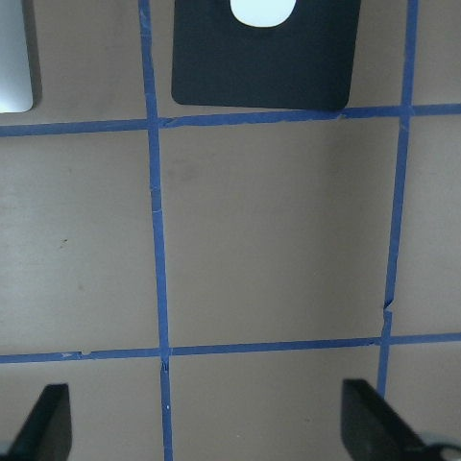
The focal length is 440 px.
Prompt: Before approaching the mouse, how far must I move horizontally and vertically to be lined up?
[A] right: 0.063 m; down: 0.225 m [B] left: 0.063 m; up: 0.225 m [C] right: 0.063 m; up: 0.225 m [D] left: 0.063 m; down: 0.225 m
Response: [C] right: 0.063 m; up: 0.225 m

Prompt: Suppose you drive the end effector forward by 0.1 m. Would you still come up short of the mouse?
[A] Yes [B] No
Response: [A] Yes

